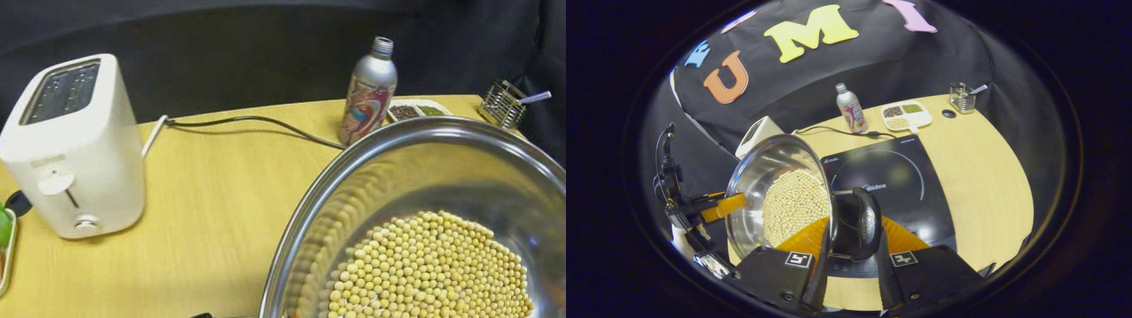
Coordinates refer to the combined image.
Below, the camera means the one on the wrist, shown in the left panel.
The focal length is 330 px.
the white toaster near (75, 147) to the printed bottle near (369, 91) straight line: 33.9 cm
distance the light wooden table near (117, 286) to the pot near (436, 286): 28.2 cm
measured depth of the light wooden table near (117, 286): 26.0 cm
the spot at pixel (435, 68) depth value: 70.8 cm
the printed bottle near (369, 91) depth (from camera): 39.4 cm
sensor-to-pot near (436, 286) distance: 16.7 cm
